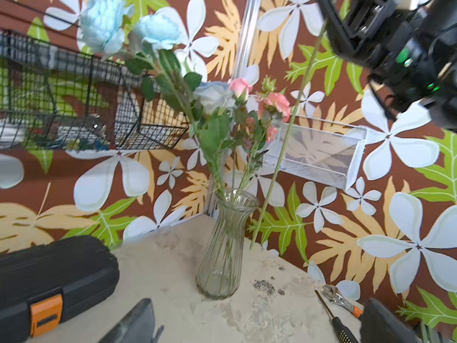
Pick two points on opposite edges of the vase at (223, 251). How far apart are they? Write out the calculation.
Actual size ≈ 22.5 cm
Opposite edges: (212, 298), (239, 191)
Size in pixels = √((239 − 212)² + (298 − 191)²) = 110 px
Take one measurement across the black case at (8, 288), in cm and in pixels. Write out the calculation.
Actual size ≈ 14.0 cm
Opposite edges: (0, 255), (22, 341)
Size in pixels = √((22 − 0)² + (341 − 255)²) = 89 px
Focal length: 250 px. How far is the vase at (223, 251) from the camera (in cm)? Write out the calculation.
Distance from the camera = focal length × actual size ÷ size in pixels = 250 × 22.5 ÷ 110 = 51.1 cm
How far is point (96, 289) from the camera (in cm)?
43.3
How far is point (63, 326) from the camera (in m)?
0.400
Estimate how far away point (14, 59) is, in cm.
35.8
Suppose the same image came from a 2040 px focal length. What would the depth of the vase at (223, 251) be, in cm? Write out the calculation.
Distance from the camera = focal length × actual size ÷ size in pixels = 2040 × 22.5 ÷ 110 = 417.3 cm
